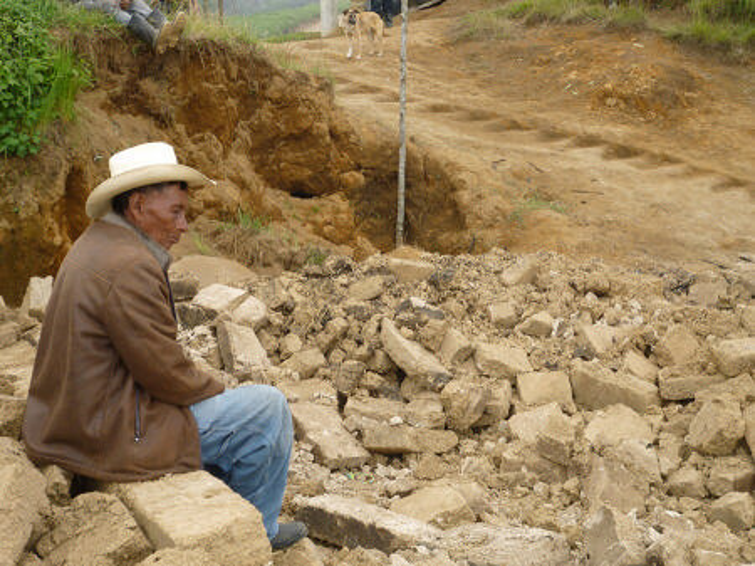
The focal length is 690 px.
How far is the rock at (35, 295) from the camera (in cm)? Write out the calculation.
Opposite edges: (51, 275), (36, 319)
Real size ~ 32.2 cm
Size in the image = sqrt((51 - 36)**2 + (319 - 275)**2) = 46 px
Depth = focal length * real size / size in the image = 690 * 32.2 / 46 = 483.0 cm
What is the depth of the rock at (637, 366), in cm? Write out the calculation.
Opposite edges: (622, 358), (657, 374)
Real size ~ 25.9 cm
Size in the image = sqrt((657 - 622)**2 + (374 - 358)**2) = 38 px
Depth = focal length * real size / size in the image = 690 * 25.9 / 38 = 470.3 cm
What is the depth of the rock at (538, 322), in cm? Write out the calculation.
Opposite edges: (517, 327), (554, 327)
Real size ~ 27.0 cm
Size in the image = 554 - 517 = 37 px
Depth = focal length * real size / size in the image = 690 * 27.0 / 37 = 503.5 cm
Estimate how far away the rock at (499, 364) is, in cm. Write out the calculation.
Opposite edges: (473, 356), (532, 367)
Real size ~ 40.5 cm
Size in the image = sqrt((532 - 473)**2 + (367 - 356)**2) = 60 px
Depth = focal length * real size / size in the image = 690 * 40.5 / 60 = 465.8 cm
